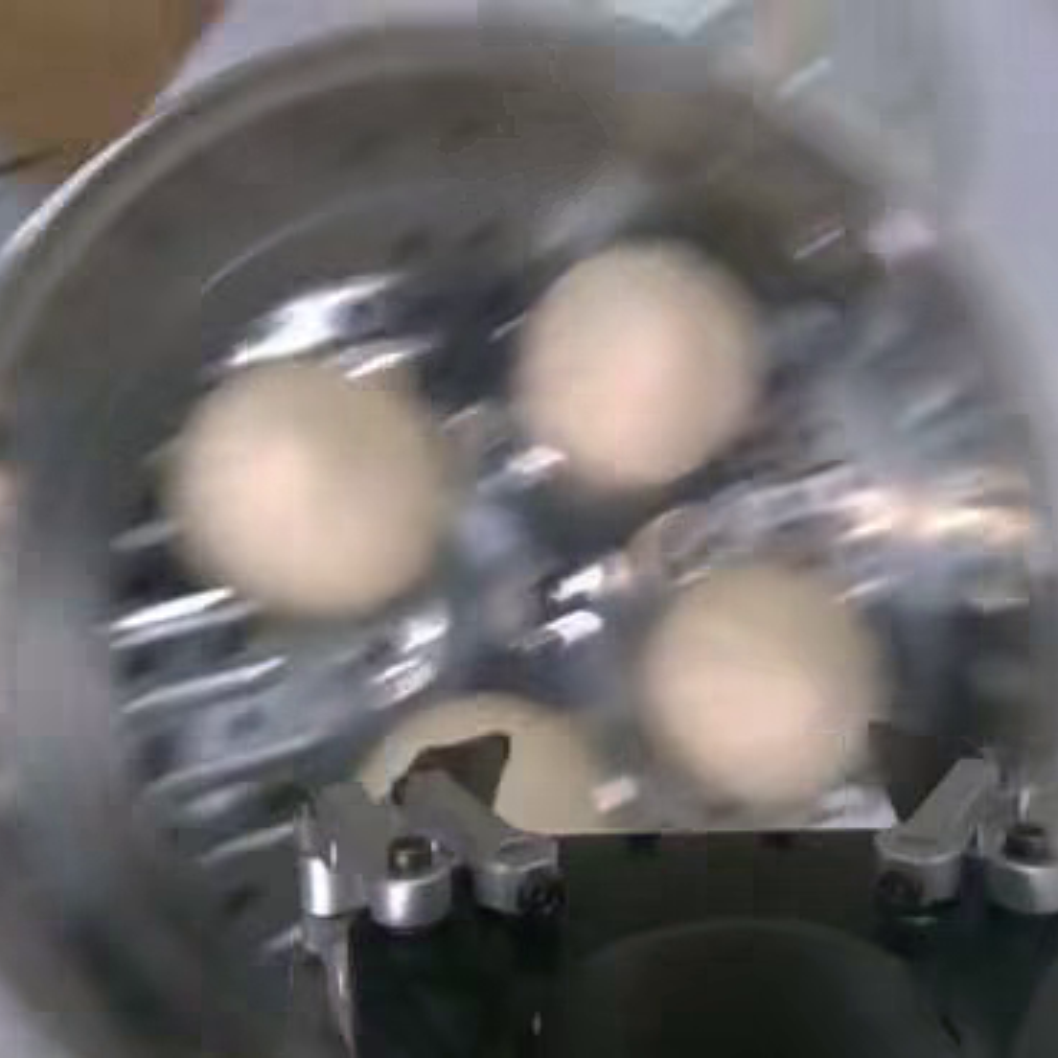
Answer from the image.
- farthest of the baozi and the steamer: The baozi
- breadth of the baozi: 0.08 m
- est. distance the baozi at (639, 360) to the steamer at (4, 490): 0.17 m
